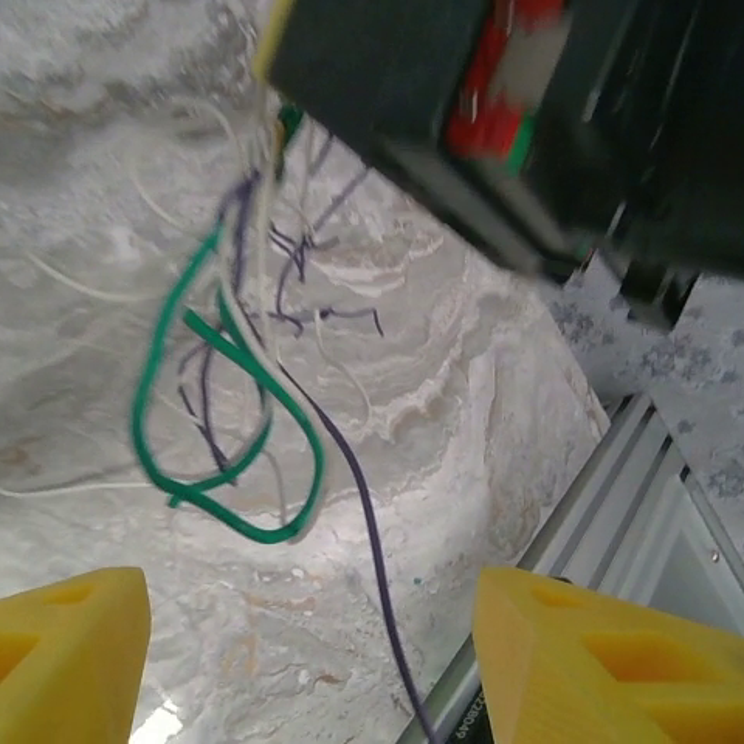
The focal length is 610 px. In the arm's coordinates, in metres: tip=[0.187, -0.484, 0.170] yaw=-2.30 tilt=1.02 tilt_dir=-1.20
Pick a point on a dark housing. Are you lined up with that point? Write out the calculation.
Dark housing: pixel (529, 109)
Spot straight below the gripper: (53, 621)
Error right in the image: about -0.012 m (measured parallel to the ground, though from here the point appears right of the landing spot)
Error up in the image: about 0.046 m
Image right, in the arm's axes = (cos(yaw), sin(yaw)) = (cos(-2.30), sin(-2.30)) = (-0.666, -0.746)
Image up, in the arm's axes = (-sin(yaw), cos(yaw)) = (0.746, -0.666)
Move = error right * image right + error up * image up = -0.012 * (-0.666, -0.746) + 0.046 * (0.746, -0.666) = (0.042, -0.022) m
New position = tip + move = (0.187, -0.484) + (0.042, -0.022) = (0.229, -0.506) m
Distance to move = sqrt(0.042^2 + (-0.022)^2) = 0.047 m
Lined up (within 0.02 m)? 0.047 >= 0.02, so no
